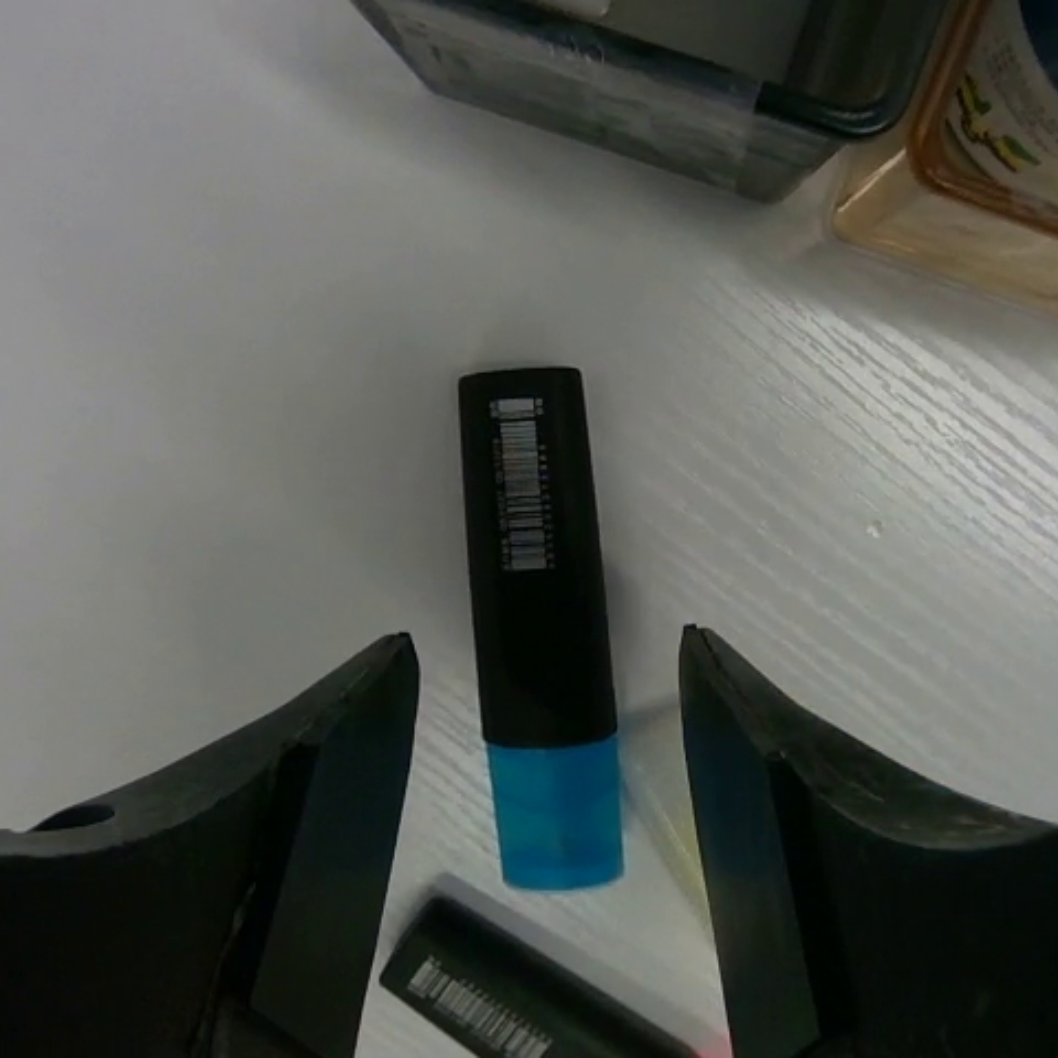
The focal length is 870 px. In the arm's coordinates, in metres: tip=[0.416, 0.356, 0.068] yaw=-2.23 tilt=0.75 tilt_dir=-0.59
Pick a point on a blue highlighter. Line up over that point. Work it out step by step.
Blue highlighter: at (536, 552)
Going straight down, the gripper lands at: (556, 624)
Offset right in the image ≈ -0.003 m
Offset up in the image ≈ 0.014 m
Image right, in the arm's axes = (cos(yaw), sin(yaw)) = (cos(-2.23), sin(-2.23)) = (-0.612, -0.790)
Image up, in the arm's axes = (-sin(yaw), cos(yaw)) = (0.790, -0.612)
Move = offset right × image right + offset up × image up = -0.003 × (-0.612, -0.790) + 0.014 × (0.790, -0.612) = (0.013, -0.006) m
Target = tip + move = (0.416, 0.356) + (0.013, -0.006) = (0.429, 0.350) m
Distance to move = √(0.013² + (-0.006)²) = 0.014 m
Lined up already (within 0.02 m)? 0.014 < 0.02, so yes
